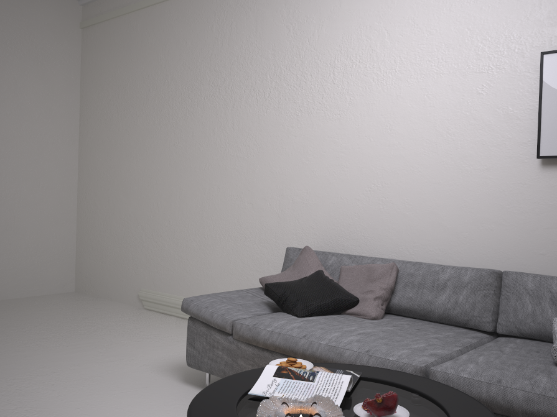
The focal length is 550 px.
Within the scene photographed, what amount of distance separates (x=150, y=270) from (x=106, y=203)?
101 cm

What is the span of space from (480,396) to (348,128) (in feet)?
7.22

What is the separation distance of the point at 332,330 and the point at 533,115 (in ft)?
5.39

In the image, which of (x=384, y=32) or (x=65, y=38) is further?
(x=65, y=38)

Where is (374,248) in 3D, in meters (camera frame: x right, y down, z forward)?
(0.65, 0.27, 3.68)

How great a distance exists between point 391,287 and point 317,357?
0.77 meters

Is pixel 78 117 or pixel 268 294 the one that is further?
pixel 78 117

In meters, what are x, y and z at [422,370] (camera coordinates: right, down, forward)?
(0.59, 0.66, 2.23)

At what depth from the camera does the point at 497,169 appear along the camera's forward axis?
10.4 ft

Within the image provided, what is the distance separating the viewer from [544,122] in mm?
2932

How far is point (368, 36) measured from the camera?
3726 millimetres

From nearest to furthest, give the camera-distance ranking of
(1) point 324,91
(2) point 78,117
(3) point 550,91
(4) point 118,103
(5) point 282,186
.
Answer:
(3) point 550,91 < (1) point 324,91 < (5) point 282,186 < (4) point 118,103 < (2) point 78,117

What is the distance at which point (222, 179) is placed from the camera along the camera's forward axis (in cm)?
465

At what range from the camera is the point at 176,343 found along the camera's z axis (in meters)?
4.11

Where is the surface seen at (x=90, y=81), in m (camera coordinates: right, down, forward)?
(-2.04, -1.38, 6.01)

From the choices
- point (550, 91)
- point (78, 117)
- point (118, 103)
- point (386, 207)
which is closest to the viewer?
point (550, 91)

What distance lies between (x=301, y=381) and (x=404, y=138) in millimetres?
2112

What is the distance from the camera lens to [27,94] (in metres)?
5.71

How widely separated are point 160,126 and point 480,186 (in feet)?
10.2

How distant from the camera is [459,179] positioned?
3304 mm

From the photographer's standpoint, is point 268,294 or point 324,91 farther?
point 324,91

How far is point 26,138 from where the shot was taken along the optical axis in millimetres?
5719

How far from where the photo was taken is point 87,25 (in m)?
6.01
